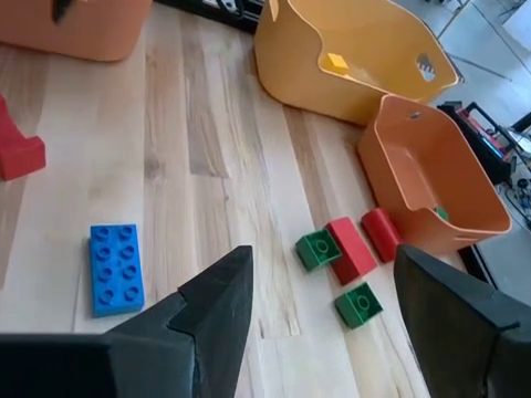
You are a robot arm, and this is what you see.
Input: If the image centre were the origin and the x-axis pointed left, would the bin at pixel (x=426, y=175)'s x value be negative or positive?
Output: Negative
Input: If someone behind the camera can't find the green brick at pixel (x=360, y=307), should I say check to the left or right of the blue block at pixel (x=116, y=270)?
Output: Right
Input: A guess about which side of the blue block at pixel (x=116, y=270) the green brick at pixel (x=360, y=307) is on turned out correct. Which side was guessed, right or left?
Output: Right
